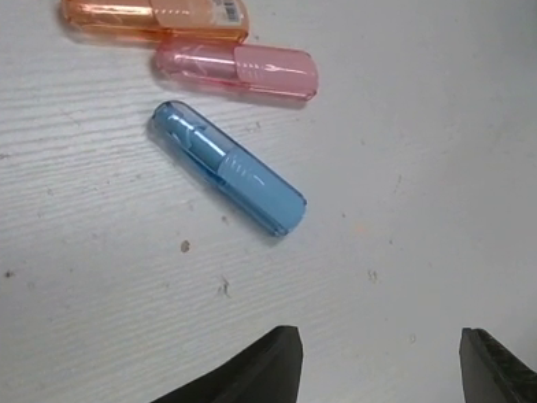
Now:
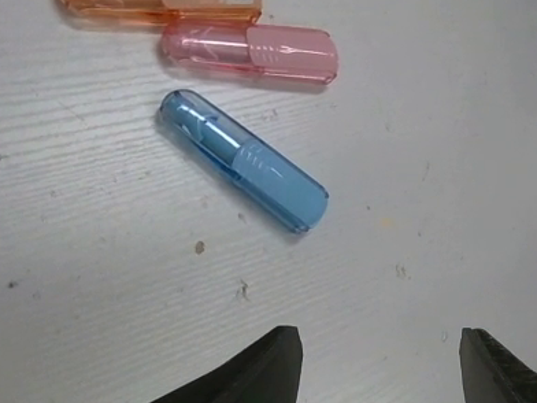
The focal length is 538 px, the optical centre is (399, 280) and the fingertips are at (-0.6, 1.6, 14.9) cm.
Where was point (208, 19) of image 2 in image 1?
[199, 38]
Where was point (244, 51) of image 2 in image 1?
[231, 68]
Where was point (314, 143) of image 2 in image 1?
[294, 154]
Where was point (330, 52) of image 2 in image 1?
[311, 72]
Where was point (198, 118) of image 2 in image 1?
[188, 127]
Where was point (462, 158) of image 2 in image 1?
[432, 173]
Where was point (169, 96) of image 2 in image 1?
[161, 106]
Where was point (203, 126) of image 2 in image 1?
[192, 135]
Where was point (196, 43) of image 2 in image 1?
[187, 59]
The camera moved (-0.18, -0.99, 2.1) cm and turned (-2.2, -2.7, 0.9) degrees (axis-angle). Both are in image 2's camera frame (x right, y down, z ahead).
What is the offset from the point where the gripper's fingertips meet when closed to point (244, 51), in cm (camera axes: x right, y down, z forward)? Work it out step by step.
Same point in image 1: (231, 68)
Lens distortion: small, but the point shifts too little to triangulate reliably
Depth by eye ≈ 24.9 cm
Right of the camera ≈ -7.3 cm
Down from the camera ≈ -10.7 cm
Offset = (right, down, depth) − fingertips = (-7.3, -10.7, 24.9) − (-0.6, 1.6, 14.9) = (-6.7, -12.3, 10.0) cm
Would closing now pinch that exact spot? no
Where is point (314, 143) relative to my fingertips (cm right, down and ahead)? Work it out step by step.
Same point in image 1: (294, 154)
Lens distortion: small
Without the rotation = (294, 154) rotated by (2.2, 2.7, -0.9) degrees = (317, 135)
Disparity in y = 135 − 143 = -8 px, too small to triangulate
Depth by eye ≈ 27.7 cm
Right of the camera = (x − centre x) × depth / focal length = (314 − 399) × 27.7 / 538 = -4.4 cm
Down from the camera = (y − centre y) × depth / focal length = (143 − 280) × 27.7 / 538 = -7.1 cm
Offset = (right, down, depth) − fingertips = (-4.4, -7.1, 27.7) − (-0.6, 1.6, 14.9) = (-3.8, -8.7, 12.8) cm
Would closing now pinch that exact spot? no
